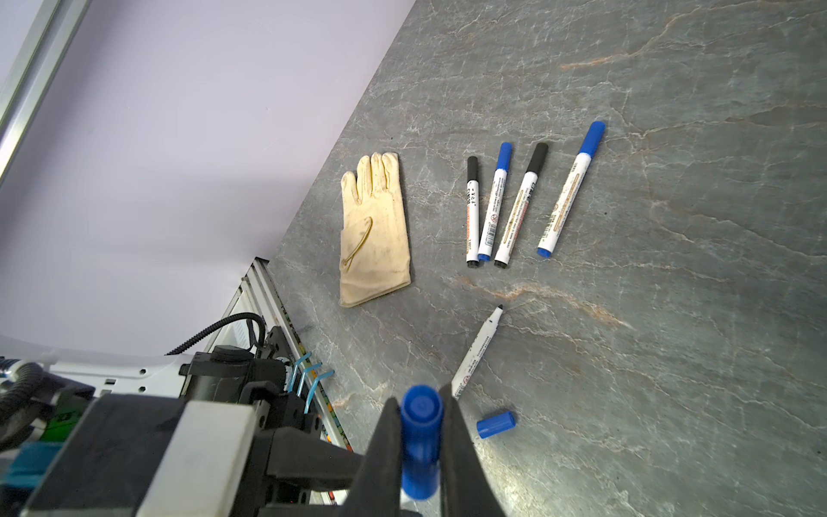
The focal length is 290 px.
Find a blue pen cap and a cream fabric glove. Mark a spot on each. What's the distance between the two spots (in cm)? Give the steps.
Blue pen cap: at (420, 410), depth ~ 8.4 cm
Cream fabric glove: at (374, 264), depth ~ 42.9 cm
Gap in the image plane ~ 6.9 cm
Depth gap = 42.9 - 8.4 = 34.5 cm
Straight-line distance = sqrt(gap in the image plane**2 + depth gap**2) = sqrt(6.9**2 + 34.5**2) = 35.2 cm
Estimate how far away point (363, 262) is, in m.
0.446
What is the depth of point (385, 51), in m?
0.625
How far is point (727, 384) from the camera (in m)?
0.196
